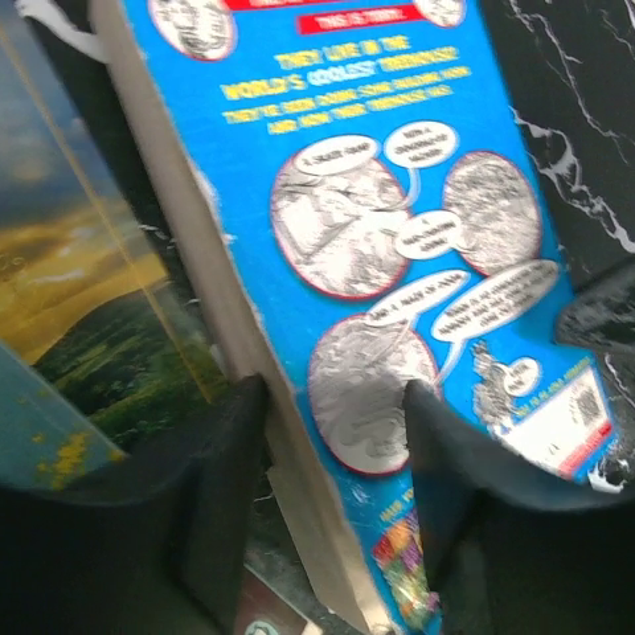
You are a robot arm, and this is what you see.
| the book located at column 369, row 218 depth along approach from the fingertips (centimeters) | 3.3 |
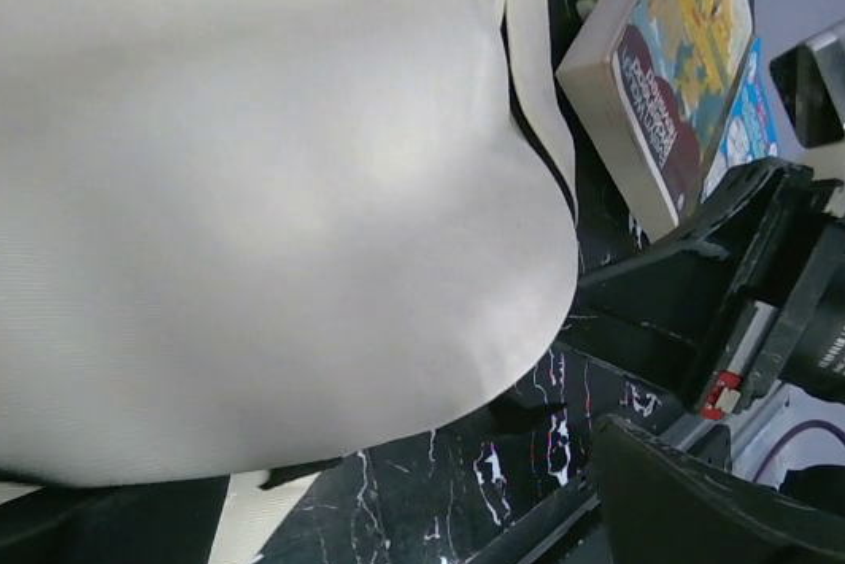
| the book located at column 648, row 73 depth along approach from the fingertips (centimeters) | 25.7 |
